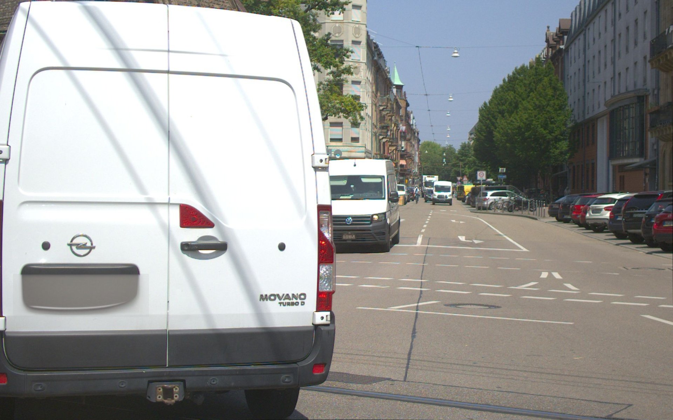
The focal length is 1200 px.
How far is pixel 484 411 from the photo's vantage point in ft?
26.8

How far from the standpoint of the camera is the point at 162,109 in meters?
6.41

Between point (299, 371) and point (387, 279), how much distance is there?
14329mm

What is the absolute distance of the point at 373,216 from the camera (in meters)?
31.9

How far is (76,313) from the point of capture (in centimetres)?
629

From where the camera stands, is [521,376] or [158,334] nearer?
[158,334]

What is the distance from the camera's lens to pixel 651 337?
12991 mm

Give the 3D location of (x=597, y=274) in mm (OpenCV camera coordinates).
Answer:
(5258, 1370, 23961)

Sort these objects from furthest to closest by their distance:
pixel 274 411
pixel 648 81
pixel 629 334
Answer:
pixel 648 81
pixel 629 334
pixel 274 411

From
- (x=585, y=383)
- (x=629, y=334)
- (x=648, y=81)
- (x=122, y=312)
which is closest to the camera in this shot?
(x=122, y=312)

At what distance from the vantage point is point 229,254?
6494mm

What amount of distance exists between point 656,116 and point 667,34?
196 inches

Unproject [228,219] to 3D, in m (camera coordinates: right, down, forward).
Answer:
(-0.57, 0.07, 6.53)

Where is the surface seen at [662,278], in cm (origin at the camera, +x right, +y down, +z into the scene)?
(637, 141, 2329)

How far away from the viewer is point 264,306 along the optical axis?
6.58 m

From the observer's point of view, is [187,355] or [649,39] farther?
[649,39]

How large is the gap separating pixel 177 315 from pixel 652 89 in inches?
2751

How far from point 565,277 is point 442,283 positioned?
3685 millimetres

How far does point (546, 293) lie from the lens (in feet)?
63.2

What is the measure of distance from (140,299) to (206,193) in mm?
662

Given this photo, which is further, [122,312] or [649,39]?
[649,39]

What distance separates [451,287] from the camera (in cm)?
1953

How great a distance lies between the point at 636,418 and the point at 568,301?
9729 mm
